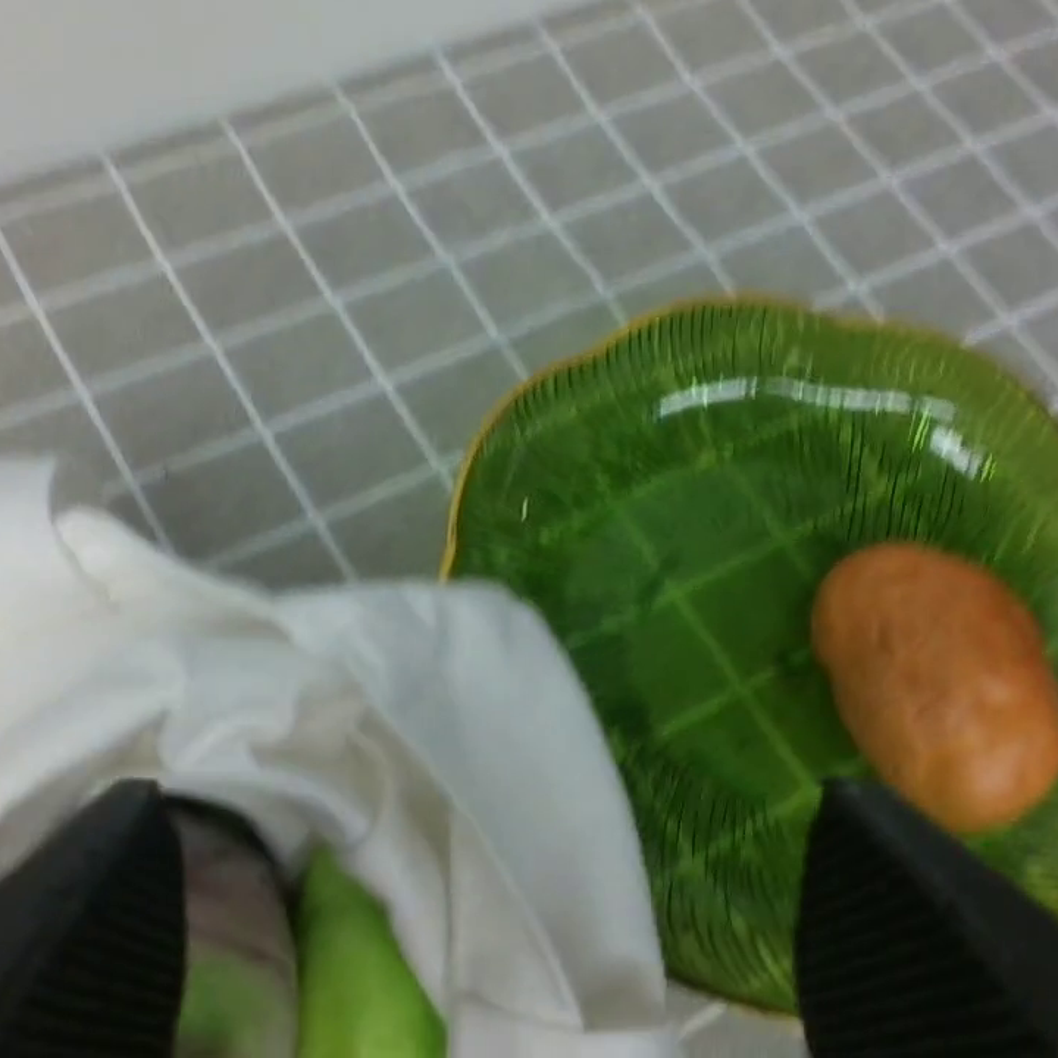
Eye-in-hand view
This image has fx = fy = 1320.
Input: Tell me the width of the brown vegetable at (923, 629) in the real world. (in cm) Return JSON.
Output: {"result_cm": 6.2}
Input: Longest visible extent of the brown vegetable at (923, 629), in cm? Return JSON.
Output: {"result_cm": 8.9}
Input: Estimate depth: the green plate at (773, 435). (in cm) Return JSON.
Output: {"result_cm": 46.9}
